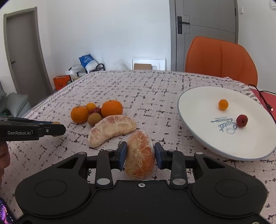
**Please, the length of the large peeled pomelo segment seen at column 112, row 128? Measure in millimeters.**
Roughly 83 mm at its longest.

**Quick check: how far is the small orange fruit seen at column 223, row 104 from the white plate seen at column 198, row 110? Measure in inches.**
Roughly 2.5 in in a straight line.

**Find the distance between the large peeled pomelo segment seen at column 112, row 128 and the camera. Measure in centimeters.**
The camera is 21.1 cm from the large peeled pomelo segment seen at column 112, row 128.

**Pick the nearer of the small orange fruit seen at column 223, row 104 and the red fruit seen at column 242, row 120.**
The red fruit is nearer.

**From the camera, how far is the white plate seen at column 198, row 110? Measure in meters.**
The depth is 0.240 m.

